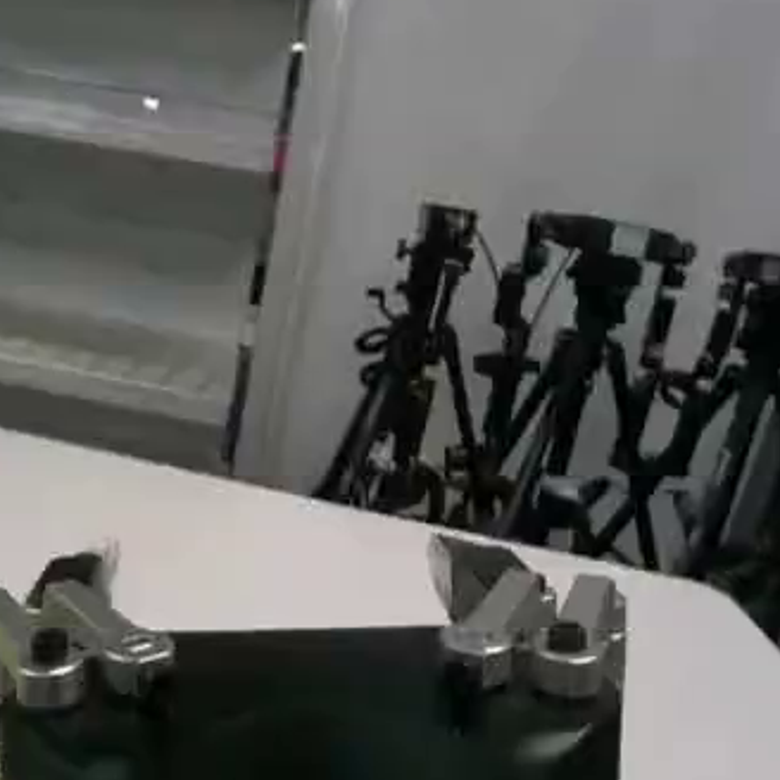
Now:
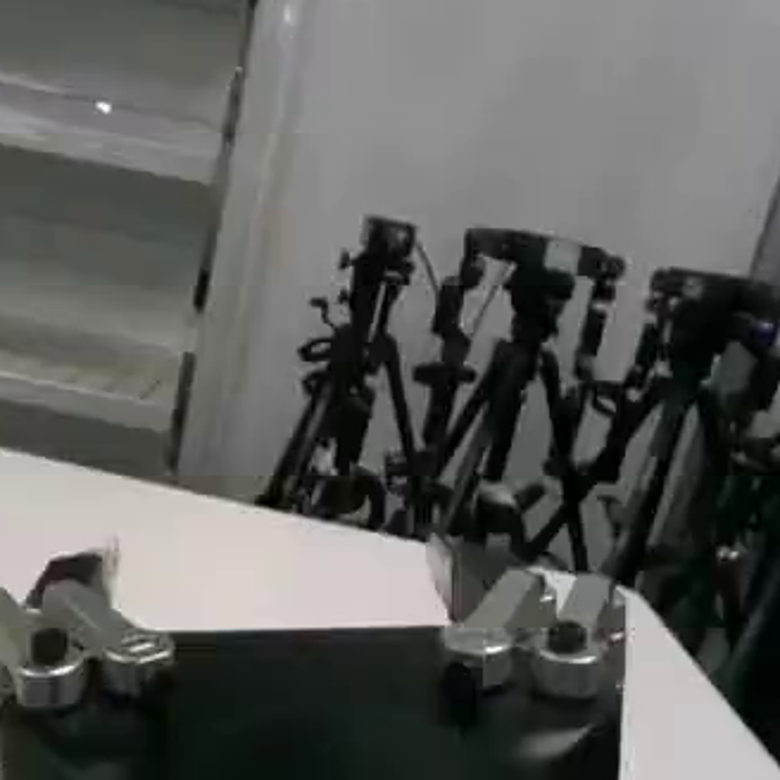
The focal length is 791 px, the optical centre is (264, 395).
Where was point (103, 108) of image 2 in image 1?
[150, 103]
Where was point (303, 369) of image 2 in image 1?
[360, 361]
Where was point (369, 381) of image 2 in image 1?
[428, 373]
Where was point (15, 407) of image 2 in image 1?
[70, 402]
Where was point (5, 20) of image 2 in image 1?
[58, 15]
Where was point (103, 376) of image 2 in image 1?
[158, 370]
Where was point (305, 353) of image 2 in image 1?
[361, 344]
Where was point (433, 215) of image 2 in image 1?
[498, 202]
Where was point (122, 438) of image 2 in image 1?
[176, 432]
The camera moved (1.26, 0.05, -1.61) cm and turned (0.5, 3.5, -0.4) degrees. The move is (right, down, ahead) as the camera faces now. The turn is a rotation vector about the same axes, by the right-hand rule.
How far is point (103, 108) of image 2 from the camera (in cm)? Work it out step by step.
In image 1: (150, 103)
Lens distortion: small
With the camera's turn undone = (150, 103) rotated by (-0.5, -3.5, 0.4) degrees = (103, 107)
Parallax in y = 107 - 108 = -1 px, too small to triangulate
Depth by eye ~ 145.6 cm
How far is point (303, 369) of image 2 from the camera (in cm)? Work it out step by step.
In image 1: (360, 361)
Lens distortion: small
With the camera's turn undone = (360, 361) rotated by (-0.5, -3.5, 0.4) degrees = (311, 369)
Parallax in x = 311 - 303 = 8 px, too small to triangulate
Depth by eye ~ 163.6 cm
